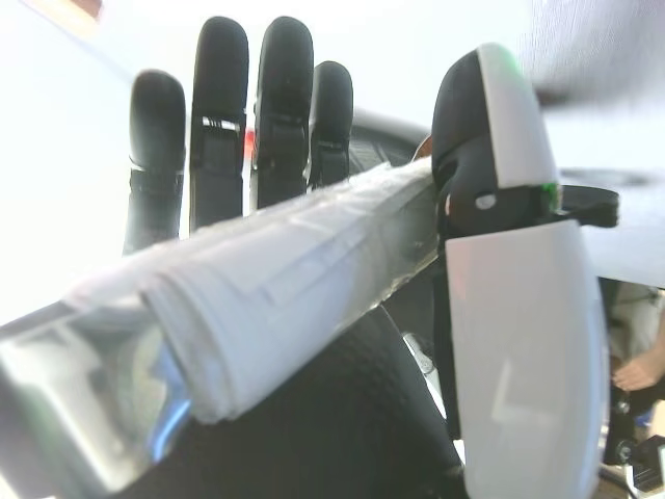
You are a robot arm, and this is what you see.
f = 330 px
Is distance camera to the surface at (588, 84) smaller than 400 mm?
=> Yes
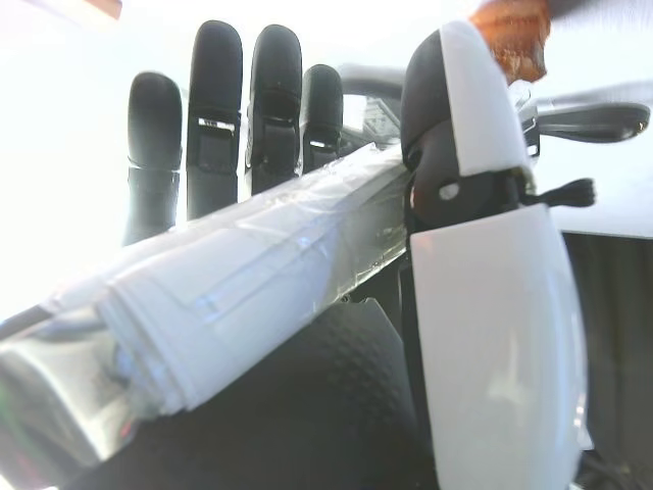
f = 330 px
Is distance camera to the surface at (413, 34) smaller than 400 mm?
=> Yes
